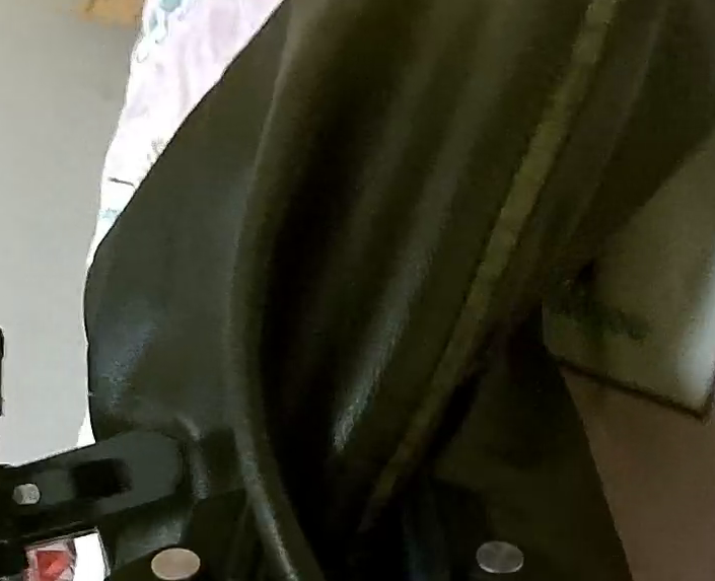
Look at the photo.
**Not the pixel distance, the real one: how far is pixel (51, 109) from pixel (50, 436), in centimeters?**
79.8

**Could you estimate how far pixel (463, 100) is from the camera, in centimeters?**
9.5

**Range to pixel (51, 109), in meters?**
1.356

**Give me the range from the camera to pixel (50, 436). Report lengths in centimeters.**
135.3

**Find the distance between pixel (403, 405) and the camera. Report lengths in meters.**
0.093

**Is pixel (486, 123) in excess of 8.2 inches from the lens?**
no

